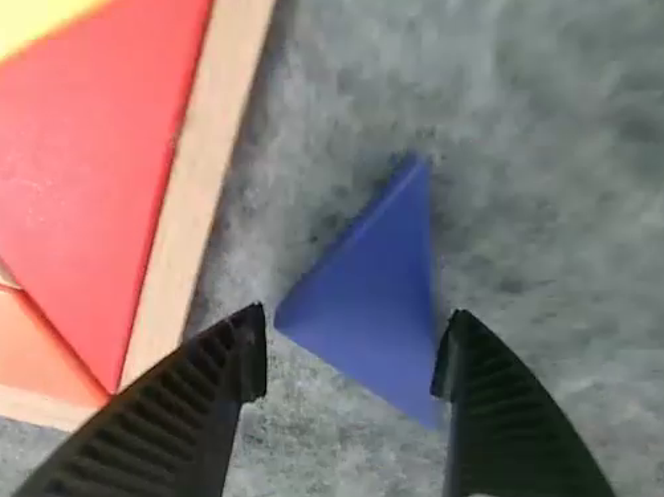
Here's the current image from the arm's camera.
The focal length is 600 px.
Relative to the camera, the dark blue triangle at <375, 292> sits at a depth of 4.8 inches.
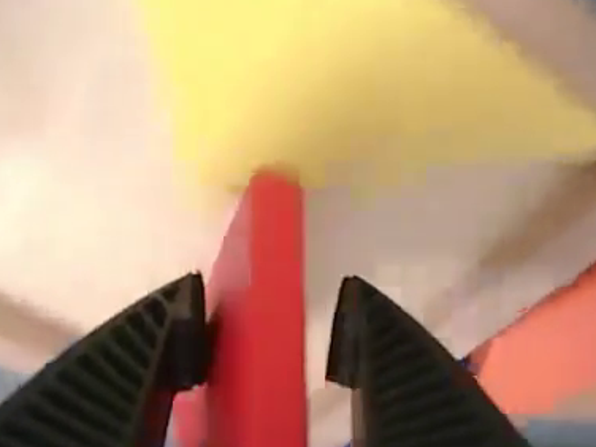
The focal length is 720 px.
Relative to the camera, the spot at <471, 279> sits at a depth of 5.4 inches.
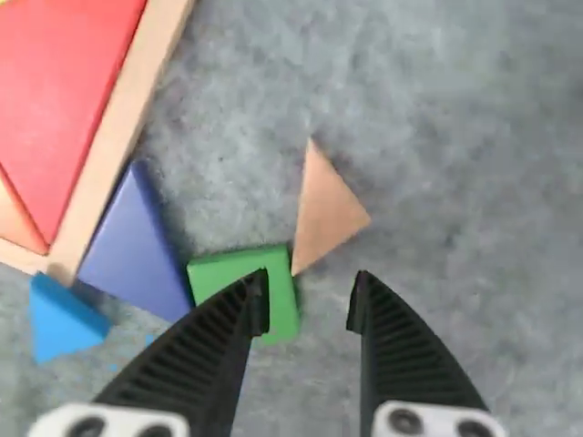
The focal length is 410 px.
Relative to the camera, the green square at <214, 278> sits at a depth of 5.7 inches.
